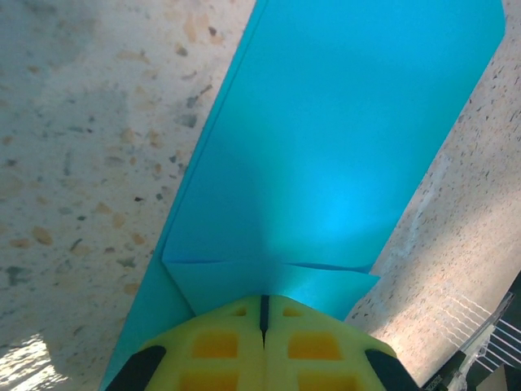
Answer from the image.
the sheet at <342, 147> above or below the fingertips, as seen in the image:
above
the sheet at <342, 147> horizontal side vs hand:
right
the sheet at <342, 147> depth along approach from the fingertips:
0.016 m
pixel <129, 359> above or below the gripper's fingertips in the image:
below
